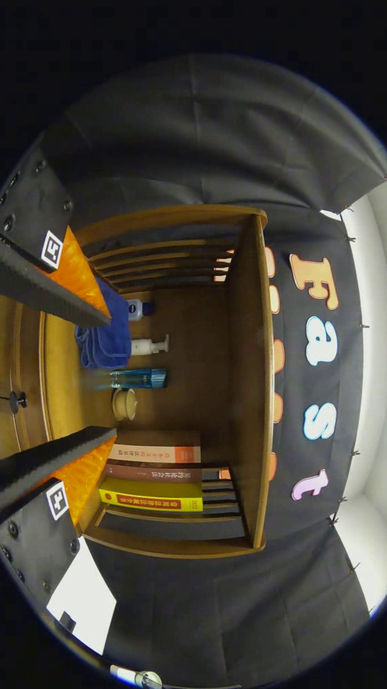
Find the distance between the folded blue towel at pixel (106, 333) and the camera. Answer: About 433 mm
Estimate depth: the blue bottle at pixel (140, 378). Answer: About 578 mm
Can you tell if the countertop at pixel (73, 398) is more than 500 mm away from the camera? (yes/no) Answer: No
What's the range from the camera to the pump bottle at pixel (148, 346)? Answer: About 601 mm
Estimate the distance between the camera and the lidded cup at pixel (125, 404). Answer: About 539 mm
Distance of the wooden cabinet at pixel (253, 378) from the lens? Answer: About 352 mm
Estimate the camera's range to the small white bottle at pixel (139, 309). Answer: About 599 mm
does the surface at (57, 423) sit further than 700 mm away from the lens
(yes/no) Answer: No
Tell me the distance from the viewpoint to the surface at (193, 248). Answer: About 435 mm
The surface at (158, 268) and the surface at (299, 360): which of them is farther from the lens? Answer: The surface at (299, 360)
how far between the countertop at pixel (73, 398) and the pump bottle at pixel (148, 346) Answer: About 284 mm
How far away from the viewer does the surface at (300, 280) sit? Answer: About 1033 mm
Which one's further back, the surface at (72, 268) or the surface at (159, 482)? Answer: The surface at (159, 482)
